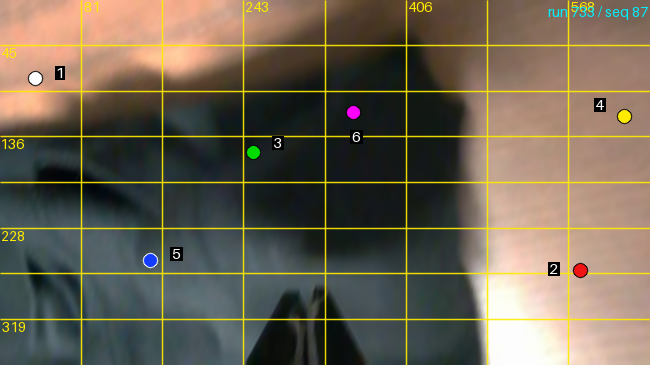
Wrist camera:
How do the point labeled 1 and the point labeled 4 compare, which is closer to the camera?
the point labeled 4
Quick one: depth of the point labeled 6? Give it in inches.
5.7 in
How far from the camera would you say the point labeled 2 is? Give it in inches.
6.1 in
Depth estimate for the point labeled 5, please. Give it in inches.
6.4 in
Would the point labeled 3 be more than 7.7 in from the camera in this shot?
no
